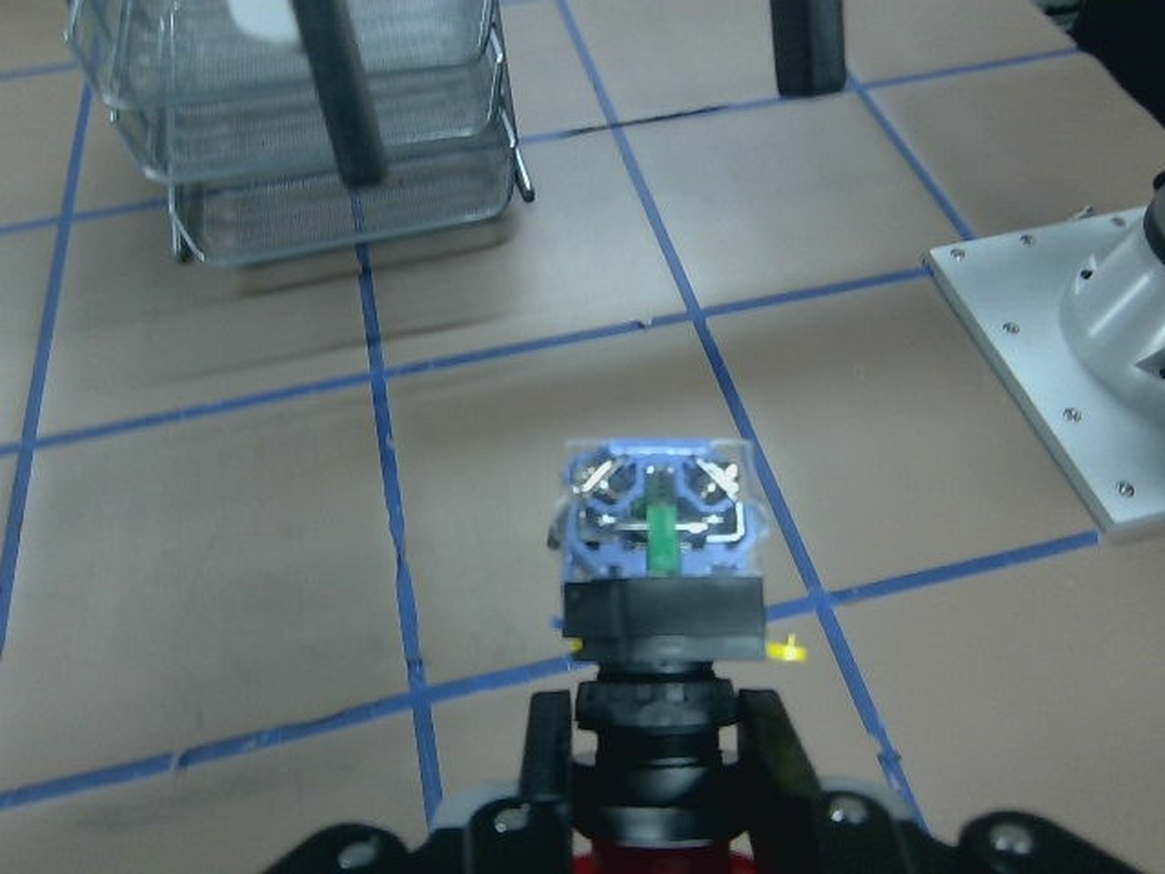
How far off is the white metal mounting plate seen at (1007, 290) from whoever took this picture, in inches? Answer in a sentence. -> From the look of it, the white metal mounting plate seen at (1007, 290) is 25.2 in from the camera.
